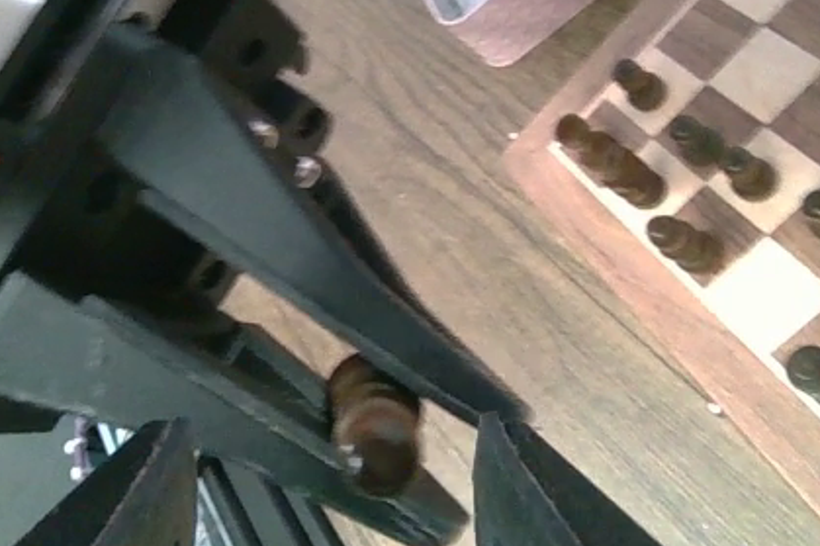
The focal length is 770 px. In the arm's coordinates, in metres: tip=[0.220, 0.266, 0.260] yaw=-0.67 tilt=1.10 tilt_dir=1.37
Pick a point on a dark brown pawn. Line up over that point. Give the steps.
Dark brown pawn: pixel (374, 413)
Going straight down, the gripper lands at: (374, 470)
Offset right in the image ≈ 0.000 m
Offset up in the image ≈ 0.008 m
Image right, in the arm's axes = (cos(yaw), sin(yaw)) = (cos(-0.67), sin(-0.67)) = (0.784, -0.621)
Image up, in the arm's axes = (-sin(yaw), cos(yaw)) = (0.621, 0.784)
Move = offset right × image right + offset up × image up = 0.000 × (0.784, -0.621) + 0.008 × (0.621, 0.784) = (0.005, 0.006) m
New position = tip + move = (0.220, 0.266) + (0.005, 0.006) = (0.225, 0.272) m
Length of the move = √(0.005² + 0.006²) = 0.008 m
Lined up to begin with (within 0.02 m)? 0.008 < 0.02, so yes
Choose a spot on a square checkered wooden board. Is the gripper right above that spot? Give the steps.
Square checkered wooden board: pixel (815, 71)
Going straight down, the gripper lands at: (374, 470)
Offset right in the image ≈ 0.049 m
Offset up in the image ≈ 0.156 m
Image right, in the arm's axes = (cos(yaw), sin(yaw)) = (cos(-0.67), sin(-0.67)) = (0.784, -0.621)
Image up, in the arm's axes = (-sin(yaw), cos(yaw)) = (0.621, 0.784)
Move = offset right × image right + offset up × image up = 0.049 × (0.784, -0.621) + 0.156 × (0.621, 0.784) = (0.135, 0.092) m
New position = tip + move = (0.220, 0.266) + (0.135, 0.092) = (0.355, 0.358) m
Length of the move = √(0.135² + 0.092²) = 0.163 m
Lined up (within 0.02 m)? 0.163 ≥ 0.02, so no
